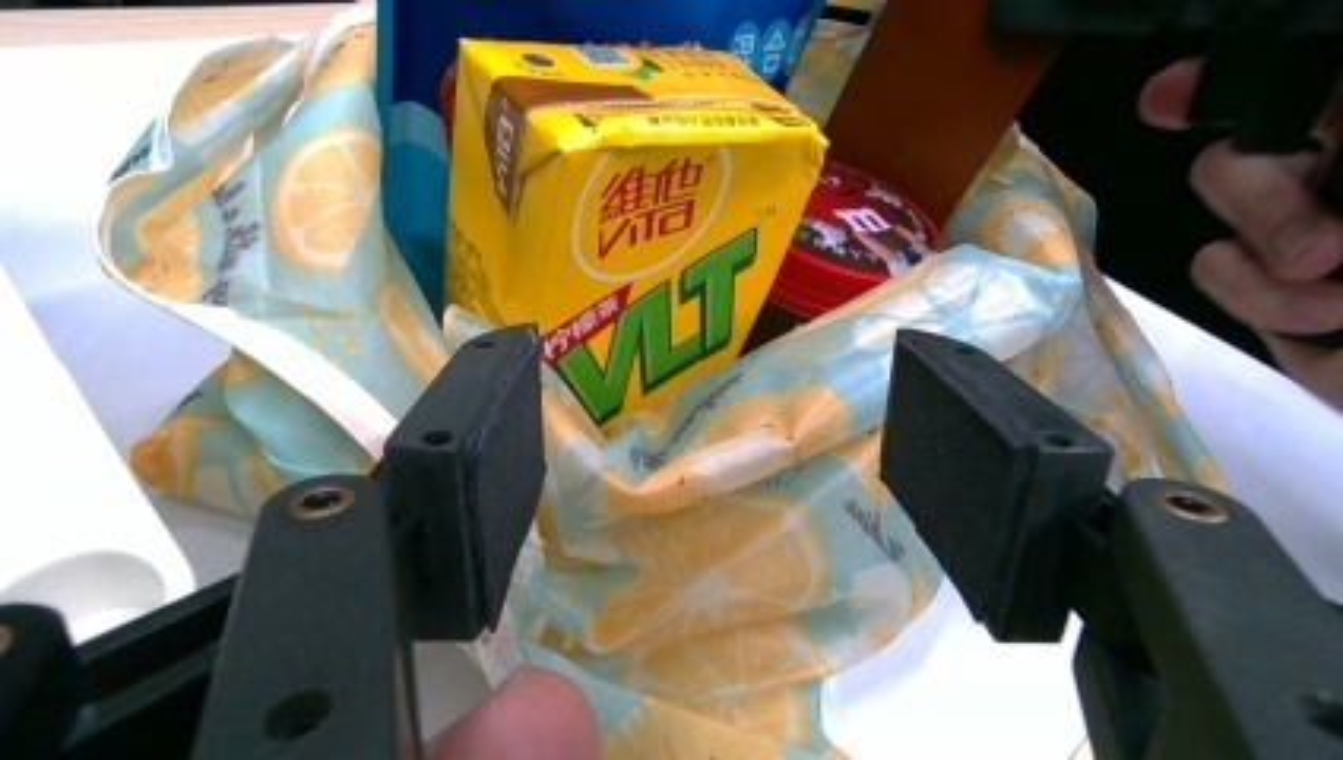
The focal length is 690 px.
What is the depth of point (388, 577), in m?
0.062
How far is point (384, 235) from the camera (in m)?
0.133
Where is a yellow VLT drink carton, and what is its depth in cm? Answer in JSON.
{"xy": [635, 156], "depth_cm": 11.5}
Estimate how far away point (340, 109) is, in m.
0.132
